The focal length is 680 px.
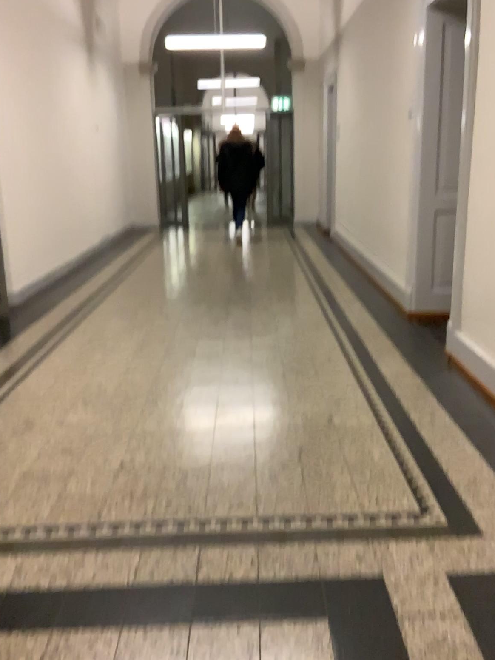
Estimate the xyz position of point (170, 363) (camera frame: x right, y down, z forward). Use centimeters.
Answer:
(-50, 22, 447)

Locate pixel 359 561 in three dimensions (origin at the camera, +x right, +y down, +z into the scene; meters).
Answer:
(0.37, 0.76, 2.26)

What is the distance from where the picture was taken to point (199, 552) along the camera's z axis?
2.35m

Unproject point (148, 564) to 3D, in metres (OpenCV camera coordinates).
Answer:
(-0.33, 0.78, 2.29)

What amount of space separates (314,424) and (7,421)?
1.58 meters

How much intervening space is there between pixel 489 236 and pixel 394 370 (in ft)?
3.33

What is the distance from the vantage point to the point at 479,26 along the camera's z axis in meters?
3.66

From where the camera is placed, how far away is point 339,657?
1839 millimetres

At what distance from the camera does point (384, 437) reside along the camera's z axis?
3222 mm

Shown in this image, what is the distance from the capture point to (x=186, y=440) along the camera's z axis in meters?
3.26

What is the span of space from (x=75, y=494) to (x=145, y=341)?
2306 mm

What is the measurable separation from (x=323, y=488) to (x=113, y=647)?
111cm

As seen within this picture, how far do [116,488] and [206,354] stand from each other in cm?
190

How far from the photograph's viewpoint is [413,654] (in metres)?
1.84

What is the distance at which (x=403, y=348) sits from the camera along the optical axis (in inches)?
180

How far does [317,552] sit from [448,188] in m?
3.18

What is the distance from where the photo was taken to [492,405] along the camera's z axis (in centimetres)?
354

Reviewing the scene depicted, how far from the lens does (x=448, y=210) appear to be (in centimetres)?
479
